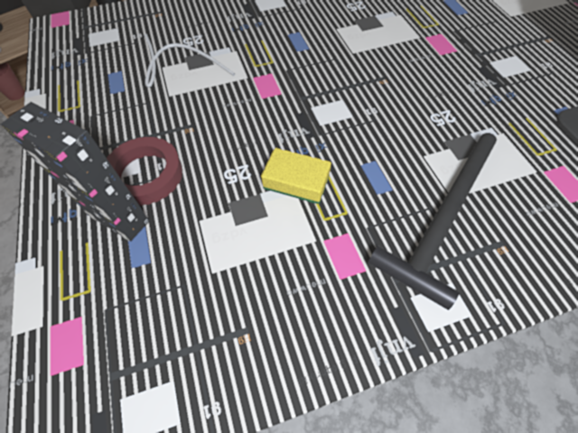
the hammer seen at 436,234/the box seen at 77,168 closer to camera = the box
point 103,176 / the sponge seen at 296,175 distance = 24.6 centimeters
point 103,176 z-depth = 40.9 centimeters
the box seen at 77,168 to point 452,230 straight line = 47.0 centimeters
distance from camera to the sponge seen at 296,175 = 51.8 centimeters
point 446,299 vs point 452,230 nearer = point 446,299
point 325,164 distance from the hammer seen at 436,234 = 18.0 centimeters
